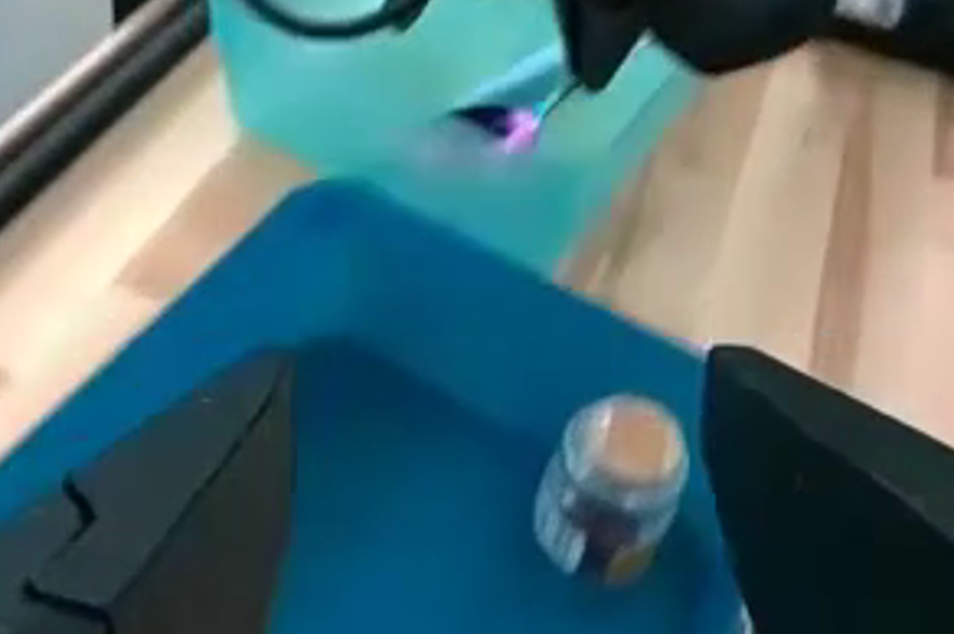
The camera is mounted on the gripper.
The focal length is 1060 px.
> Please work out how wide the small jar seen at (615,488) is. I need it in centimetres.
4.0 cm
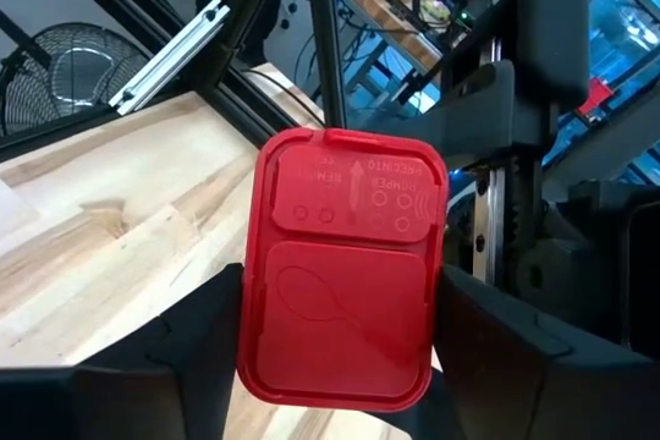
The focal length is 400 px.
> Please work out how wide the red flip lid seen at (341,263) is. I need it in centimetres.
4.6 cm
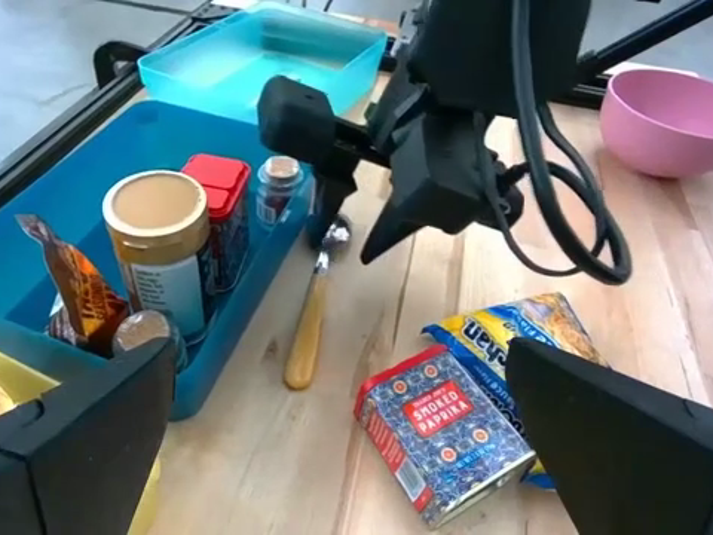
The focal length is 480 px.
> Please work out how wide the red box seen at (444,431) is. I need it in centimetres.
7.0 cm
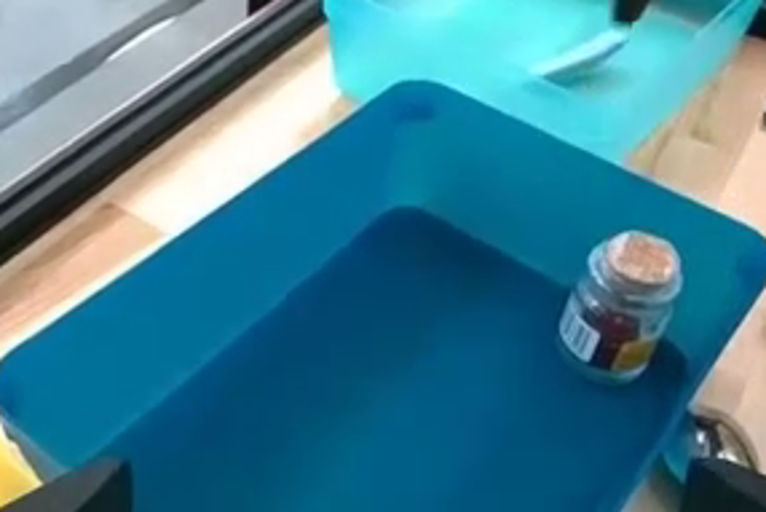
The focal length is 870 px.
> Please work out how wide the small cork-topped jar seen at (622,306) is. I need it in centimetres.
3.9 cm
